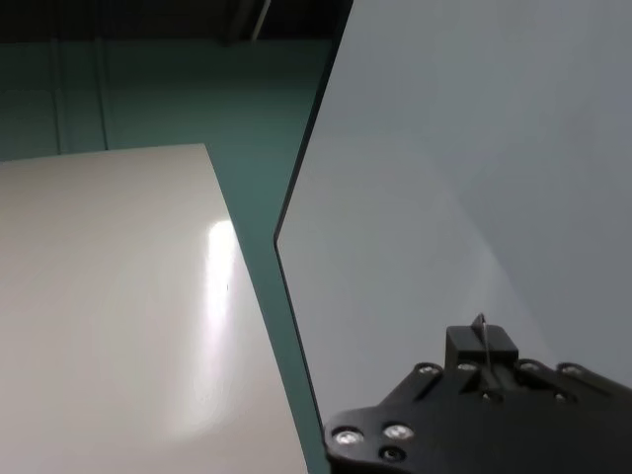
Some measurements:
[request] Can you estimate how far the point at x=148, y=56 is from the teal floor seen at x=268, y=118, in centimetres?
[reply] I'd say 48.4 centimetres.
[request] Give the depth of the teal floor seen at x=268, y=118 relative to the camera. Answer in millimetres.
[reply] The teal floor seen at x=268, y=118 sits about 2205 millimetres away.
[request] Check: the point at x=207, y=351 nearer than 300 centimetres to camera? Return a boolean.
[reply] true
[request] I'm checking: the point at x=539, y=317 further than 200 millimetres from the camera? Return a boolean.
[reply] true
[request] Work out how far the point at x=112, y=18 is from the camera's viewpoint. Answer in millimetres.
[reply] It's roughly 2110 millimetres from the lens.
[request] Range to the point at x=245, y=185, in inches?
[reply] Roughly 79.9 inches.
